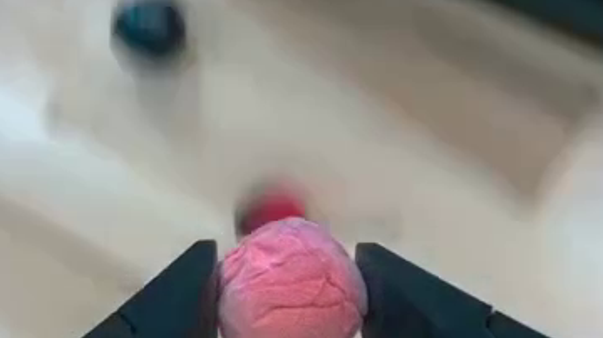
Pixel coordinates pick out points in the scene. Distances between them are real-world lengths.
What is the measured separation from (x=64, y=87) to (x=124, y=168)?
0.123 ft

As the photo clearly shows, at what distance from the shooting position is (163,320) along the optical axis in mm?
71

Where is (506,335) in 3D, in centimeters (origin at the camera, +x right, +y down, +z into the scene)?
(2.5, 2.1, 7.1)

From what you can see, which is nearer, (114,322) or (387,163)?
(114,322)

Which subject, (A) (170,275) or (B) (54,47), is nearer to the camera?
(A) (170,275)

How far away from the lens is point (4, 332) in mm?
206

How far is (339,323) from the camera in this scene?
0.09m

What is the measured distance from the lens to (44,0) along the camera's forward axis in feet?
0.63

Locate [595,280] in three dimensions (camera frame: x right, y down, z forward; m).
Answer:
(0.087, 0.033, 0.170)

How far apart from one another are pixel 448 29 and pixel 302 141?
5.6 cm

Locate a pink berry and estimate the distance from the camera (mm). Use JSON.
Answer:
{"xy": [292, 298], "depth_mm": 93}

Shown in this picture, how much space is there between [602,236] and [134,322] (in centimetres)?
14.8

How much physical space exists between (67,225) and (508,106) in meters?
0.16

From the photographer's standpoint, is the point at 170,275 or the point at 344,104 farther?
the point at 344,104

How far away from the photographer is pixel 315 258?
0.10 metres

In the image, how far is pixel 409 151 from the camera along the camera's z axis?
175 millimetres

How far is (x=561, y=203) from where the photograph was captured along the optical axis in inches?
6.68

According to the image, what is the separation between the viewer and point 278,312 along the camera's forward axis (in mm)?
93
